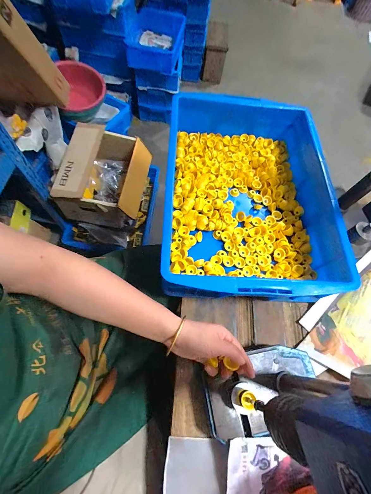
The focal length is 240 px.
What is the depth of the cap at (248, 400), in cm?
35.7
